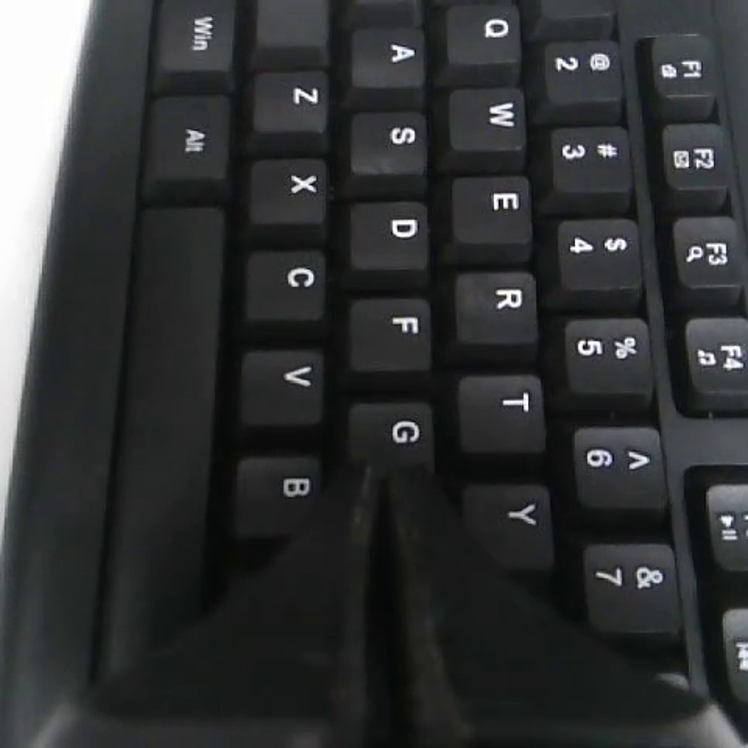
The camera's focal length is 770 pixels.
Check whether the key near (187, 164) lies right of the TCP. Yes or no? no
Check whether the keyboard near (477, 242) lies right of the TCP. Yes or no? yes
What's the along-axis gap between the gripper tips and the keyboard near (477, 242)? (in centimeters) 3.6 centimeters more.
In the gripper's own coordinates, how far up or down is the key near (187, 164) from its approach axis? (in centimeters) Move 5.4 centimeters up.
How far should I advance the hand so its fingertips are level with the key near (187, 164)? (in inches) 2.0 inches from the fingertips.
